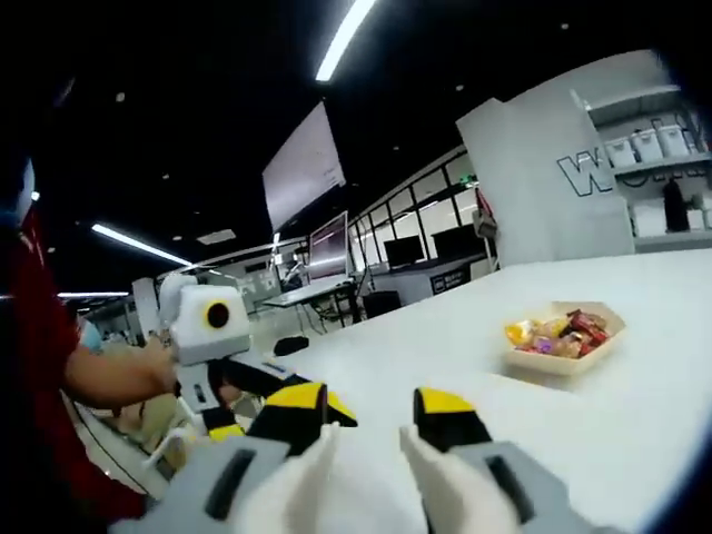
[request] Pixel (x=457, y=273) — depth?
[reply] It's roughly 235cm from the lens.
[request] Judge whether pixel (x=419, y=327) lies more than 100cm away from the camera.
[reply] No
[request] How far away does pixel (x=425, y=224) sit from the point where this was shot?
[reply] Pixel (x=425, y=224) sits about 431cm away.
